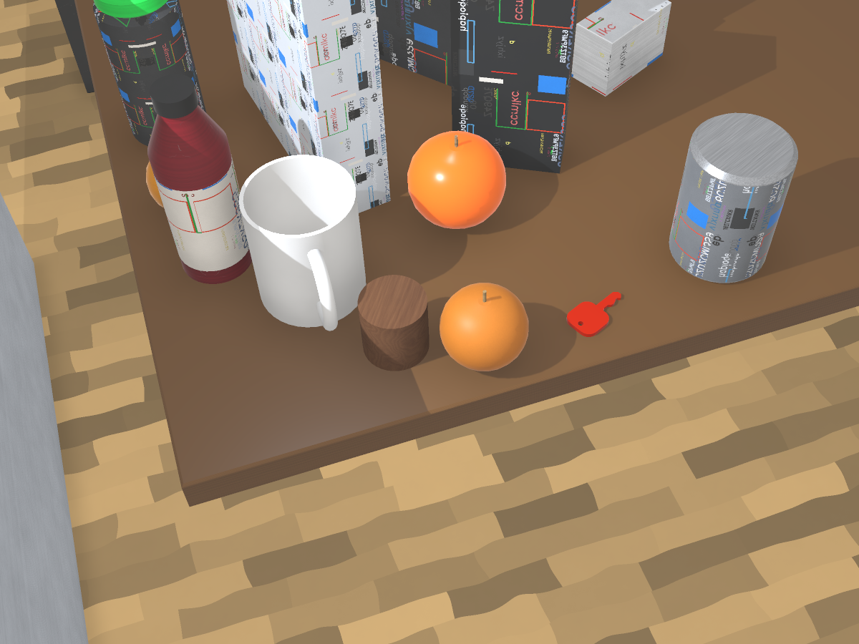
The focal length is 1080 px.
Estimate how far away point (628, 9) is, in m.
0.937
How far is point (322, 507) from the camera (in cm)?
171.8
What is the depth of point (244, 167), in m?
0.912
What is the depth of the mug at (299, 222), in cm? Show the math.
Physical size ≈ 12.6 cm
Edge pixels: (292, 155), (312, 326)
Apparent size = √((312 − 292)² + (326 − 155)²) = 172 px
Distance = focal length × physical size / apparent size = 1080 × 12.6 / 172 = 79.1 cm
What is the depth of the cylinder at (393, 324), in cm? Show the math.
Physical size ≈ 6.8 cm
Edge pixels: (391, 275), (395, 370)
Apparent size = √((395 − 391)² + (370 − 275)²) = 95 px
Distance = focal length × physical size / apparent size = 1080 × 6.8 / 95 = 77.3 cm
